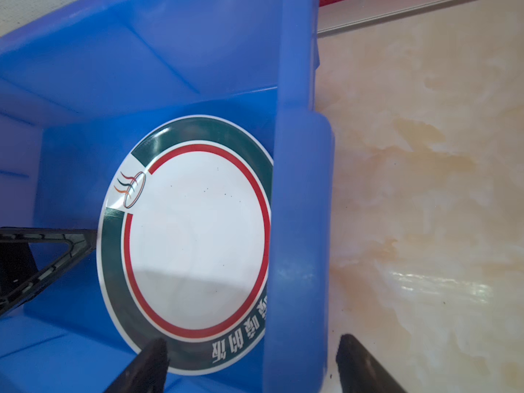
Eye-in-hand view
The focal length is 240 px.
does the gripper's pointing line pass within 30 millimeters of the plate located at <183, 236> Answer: No
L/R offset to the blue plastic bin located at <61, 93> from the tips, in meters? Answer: Should be 0.168 meters to the left.
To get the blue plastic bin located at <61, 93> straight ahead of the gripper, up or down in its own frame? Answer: You'd move up.
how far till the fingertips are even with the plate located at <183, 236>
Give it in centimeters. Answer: The plate located at <183, 236>: 10.6 centimeters.
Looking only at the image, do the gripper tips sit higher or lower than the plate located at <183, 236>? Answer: In the image, the gripper tips appear lower than the plate located at <183, 236>.
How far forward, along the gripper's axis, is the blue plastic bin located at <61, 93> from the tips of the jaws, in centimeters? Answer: Around 17.9 centimeters to go.
